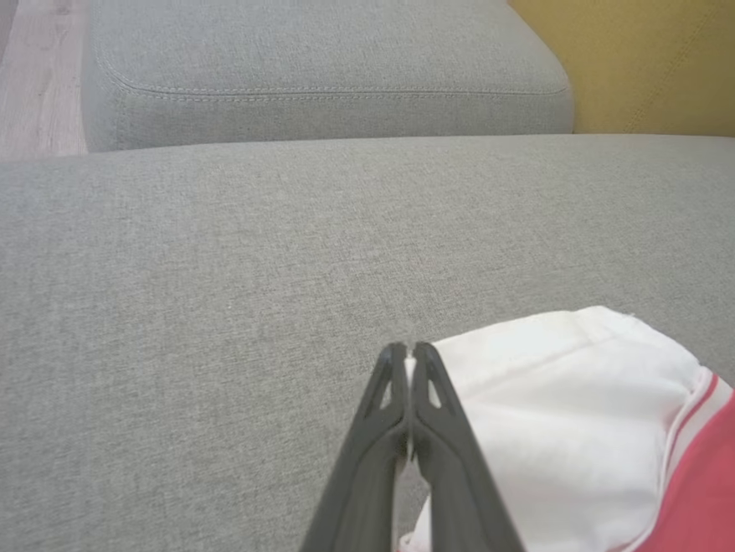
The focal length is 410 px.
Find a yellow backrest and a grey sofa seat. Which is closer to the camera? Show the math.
Yellow backrest: at (681, 65), depth: about 47.3 cm
Grey sofa seat: at (238, 69), depth: about 36.1 cm
Compare the depths: 36.1 < 47.3
Answer: grey sofa seat
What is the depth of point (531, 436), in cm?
12.5
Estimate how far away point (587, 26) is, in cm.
54.1
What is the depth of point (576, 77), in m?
0.574
